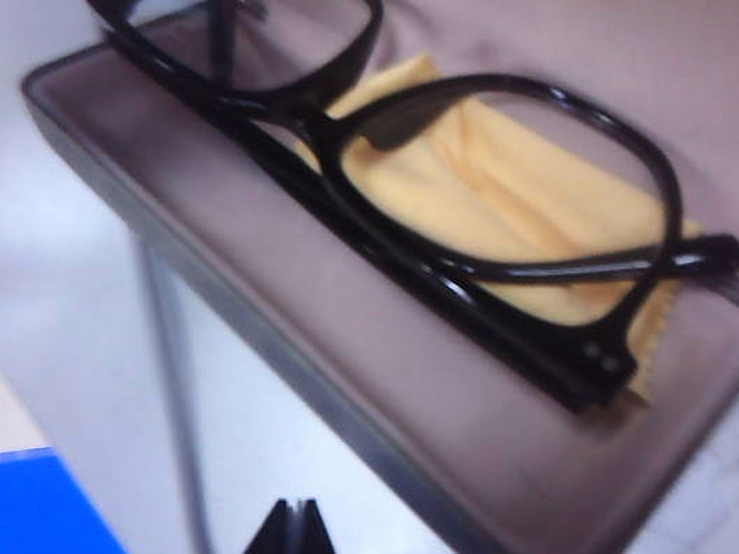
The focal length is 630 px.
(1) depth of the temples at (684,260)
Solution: It's roughly 10.8cm from the lens.
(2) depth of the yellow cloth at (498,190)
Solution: It's roughly 12.4cm from the lens.
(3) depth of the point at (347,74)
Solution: It's roughly 13.3cm from the lens.
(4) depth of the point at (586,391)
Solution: It's roughly 9.6cm from the lens.
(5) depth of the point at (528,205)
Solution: It's roughly 12.1cm from the lens.
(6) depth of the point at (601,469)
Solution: It's roughly 9.5cm from the lens.
